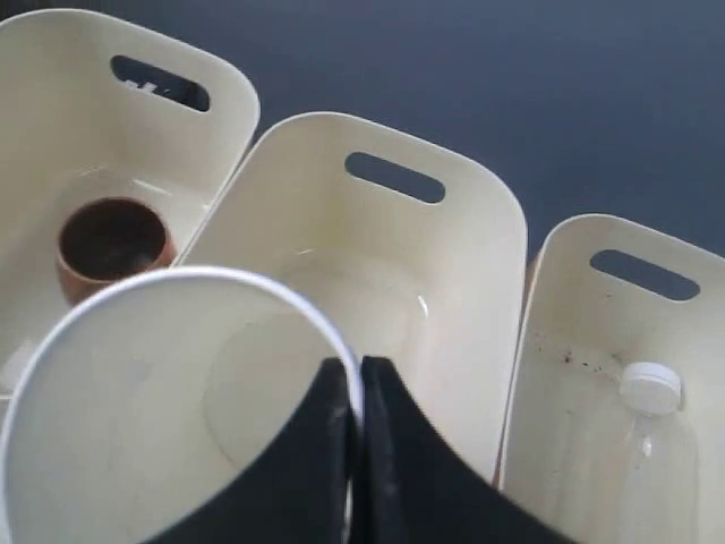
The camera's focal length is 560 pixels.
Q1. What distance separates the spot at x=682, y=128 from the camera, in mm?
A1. Somewhere near 494 mm.

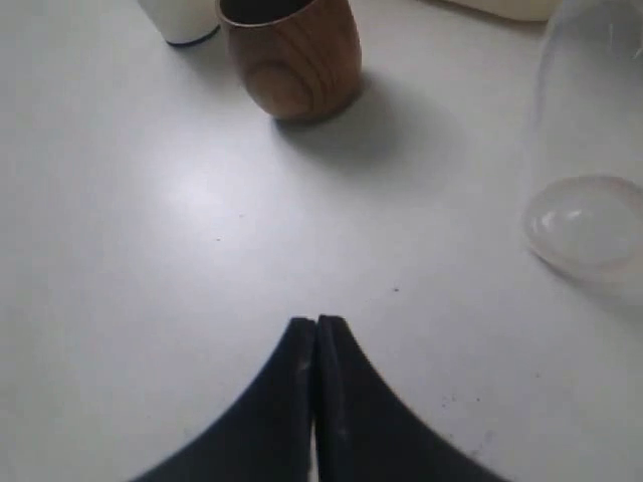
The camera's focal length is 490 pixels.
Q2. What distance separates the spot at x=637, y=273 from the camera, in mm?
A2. Somewhere near 212 mm.

